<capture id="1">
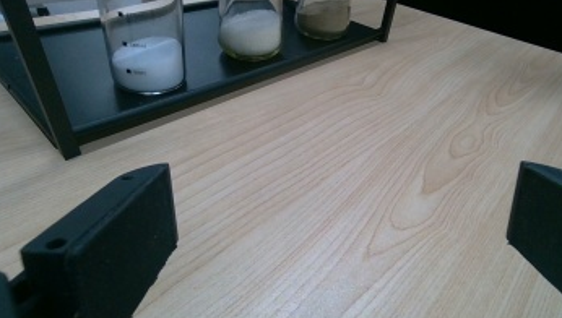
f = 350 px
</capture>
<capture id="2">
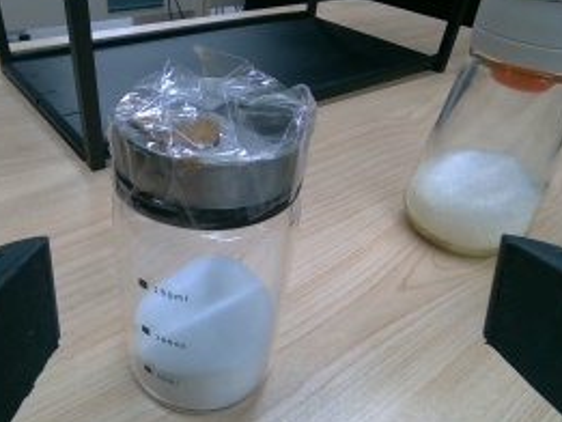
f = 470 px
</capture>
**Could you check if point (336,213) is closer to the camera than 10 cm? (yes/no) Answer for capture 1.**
No

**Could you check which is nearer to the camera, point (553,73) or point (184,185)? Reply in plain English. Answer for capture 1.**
Point (184,185) is nearer the lens.

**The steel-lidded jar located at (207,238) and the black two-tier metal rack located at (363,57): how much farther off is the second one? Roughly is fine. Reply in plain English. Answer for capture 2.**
41 cm, approximately.

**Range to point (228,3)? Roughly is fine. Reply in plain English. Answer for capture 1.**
About 35 cm.

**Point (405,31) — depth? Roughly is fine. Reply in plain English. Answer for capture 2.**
About 71 cm.

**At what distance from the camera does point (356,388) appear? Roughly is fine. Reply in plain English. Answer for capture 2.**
Close to 19 cm.

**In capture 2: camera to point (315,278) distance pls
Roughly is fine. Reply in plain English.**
The camera is 24 cm from point (315,278).

